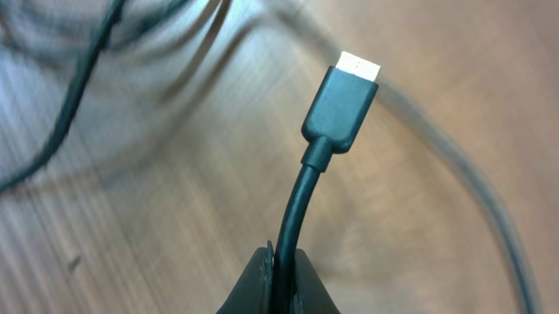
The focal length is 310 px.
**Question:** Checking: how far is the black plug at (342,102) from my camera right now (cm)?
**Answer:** 9.0 centimetres

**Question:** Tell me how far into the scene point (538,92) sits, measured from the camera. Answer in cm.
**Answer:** 19.8 centimetres

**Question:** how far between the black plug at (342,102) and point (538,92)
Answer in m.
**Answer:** 0.189 metres

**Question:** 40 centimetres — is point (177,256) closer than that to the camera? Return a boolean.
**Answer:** true

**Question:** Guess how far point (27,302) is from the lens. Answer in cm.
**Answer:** 15.3 centimetres

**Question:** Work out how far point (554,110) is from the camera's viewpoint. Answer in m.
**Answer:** 0.198 metres

